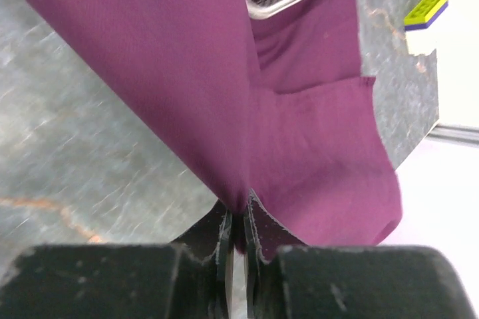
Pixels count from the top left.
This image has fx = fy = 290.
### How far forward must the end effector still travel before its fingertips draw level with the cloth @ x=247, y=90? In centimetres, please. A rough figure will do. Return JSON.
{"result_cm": 15}

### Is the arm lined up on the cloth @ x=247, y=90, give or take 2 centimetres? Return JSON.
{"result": false}

